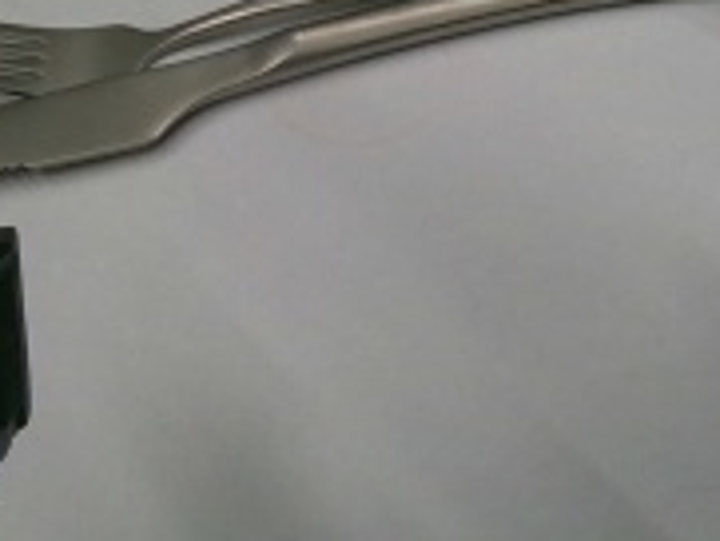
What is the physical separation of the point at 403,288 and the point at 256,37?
7.6 cm

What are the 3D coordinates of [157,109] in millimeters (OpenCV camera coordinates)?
(-42, -34, 177)

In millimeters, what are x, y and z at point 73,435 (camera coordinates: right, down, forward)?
(-46, 26, 141)

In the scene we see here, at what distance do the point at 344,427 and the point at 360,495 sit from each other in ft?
0.04

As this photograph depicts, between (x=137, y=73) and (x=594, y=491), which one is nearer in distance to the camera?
(x=594, y=491)

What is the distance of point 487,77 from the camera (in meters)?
0.18

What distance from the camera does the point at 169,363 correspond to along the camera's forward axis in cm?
14.7

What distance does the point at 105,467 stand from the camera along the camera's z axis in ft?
0.45

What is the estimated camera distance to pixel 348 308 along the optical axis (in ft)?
0.49

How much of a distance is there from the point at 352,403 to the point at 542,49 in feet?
0.29

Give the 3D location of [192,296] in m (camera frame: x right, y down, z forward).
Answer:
(-0.030, 0.004, 0.154)

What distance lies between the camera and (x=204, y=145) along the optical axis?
0.573 ft

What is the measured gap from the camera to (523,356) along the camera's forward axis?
0.461 feet

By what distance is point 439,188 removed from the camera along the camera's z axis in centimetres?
16.2

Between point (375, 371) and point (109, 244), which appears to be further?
point (109, 244)

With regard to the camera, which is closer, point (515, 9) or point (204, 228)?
point (204, 228)

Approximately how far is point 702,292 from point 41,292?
115 mm

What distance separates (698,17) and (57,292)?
141mm

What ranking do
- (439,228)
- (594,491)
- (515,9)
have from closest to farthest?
(594,491) < (439,228) < (515,9)

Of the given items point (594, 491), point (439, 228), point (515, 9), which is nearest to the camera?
point (594, 491)

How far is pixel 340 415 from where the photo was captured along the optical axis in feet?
0.45

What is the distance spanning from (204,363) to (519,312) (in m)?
0.05

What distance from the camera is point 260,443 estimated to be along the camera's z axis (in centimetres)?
13.7
